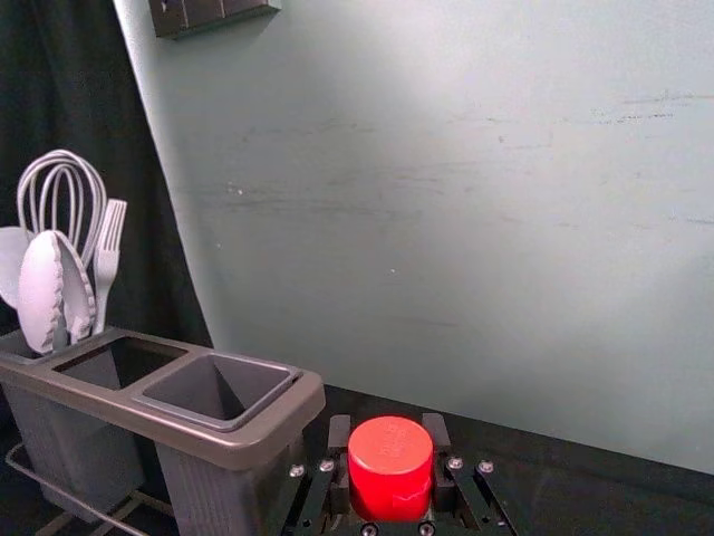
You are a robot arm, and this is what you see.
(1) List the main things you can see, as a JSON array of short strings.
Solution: ["red cylindrical object", "black gripper", "utensil holder with compartments", "whisk", "fork", "tongs", "black curtain", "pale grey panel"]
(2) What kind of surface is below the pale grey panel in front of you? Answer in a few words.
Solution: A black surface
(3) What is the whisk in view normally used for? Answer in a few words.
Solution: Beating or mixing food
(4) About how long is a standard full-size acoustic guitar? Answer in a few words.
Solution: About one metre
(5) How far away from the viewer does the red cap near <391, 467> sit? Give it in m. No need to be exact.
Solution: approx. 0.13 metres
